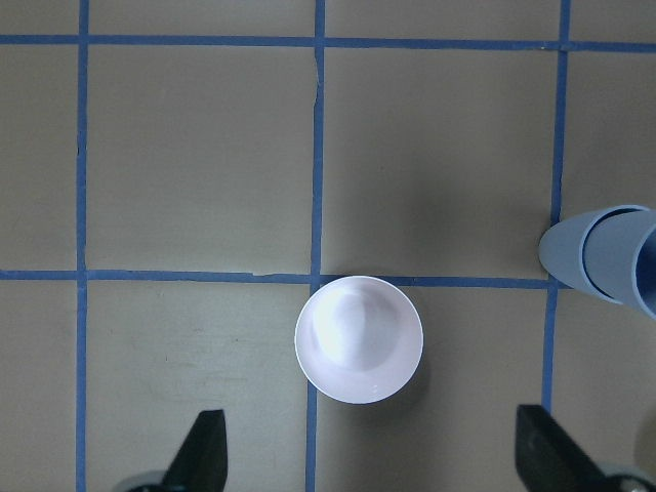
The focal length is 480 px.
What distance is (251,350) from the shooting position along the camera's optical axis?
49.4 cm

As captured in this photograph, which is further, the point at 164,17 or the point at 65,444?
the point at 65,444

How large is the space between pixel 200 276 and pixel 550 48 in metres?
0.41

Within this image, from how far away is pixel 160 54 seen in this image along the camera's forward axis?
475 millimetres

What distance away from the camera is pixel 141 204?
0.49 meters

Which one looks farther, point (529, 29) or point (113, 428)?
point (113, 428)

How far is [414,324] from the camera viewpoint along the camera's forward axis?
0.45m

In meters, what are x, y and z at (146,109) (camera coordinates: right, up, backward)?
(-0.190, 0.136, -0.479)

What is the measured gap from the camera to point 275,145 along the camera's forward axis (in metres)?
0.48

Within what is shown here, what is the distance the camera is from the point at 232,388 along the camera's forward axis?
0.50 meters

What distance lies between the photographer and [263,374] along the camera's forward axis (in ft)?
1.62

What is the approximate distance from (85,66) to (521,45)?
43.0 centimetres

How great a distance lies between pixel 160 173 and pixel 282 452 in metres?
0.31

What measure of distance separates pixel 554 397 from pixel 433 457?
0.457 ft

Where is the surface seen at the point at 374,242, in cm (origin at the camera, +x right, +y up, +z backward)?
(3.9, 0.2, -48.5)

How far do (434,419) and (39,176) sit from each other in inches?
18.66

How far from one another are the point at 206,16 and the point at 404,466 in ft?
1.64

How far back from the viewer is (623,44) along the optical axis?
0.46 m

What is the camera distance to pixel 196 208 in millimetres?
486

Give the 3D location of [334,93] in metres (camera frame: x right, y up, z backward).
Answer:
(-0.002, 0.149, -0.475)
